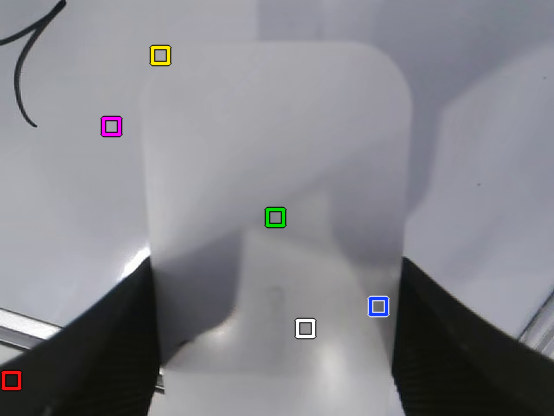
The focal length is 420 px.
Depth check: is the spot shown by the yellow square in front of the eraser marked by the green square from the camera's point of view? Nope
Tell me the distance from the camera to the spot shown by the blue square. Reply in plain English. Roughly 10.7cm.
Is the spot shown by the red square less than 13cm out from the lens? Yep
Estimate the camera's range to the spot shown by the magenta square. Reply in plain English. About 17.6cm from the camera.
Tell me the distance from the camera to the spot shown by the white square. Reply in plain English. The spot shown by the white square sits about 10.9cm away.
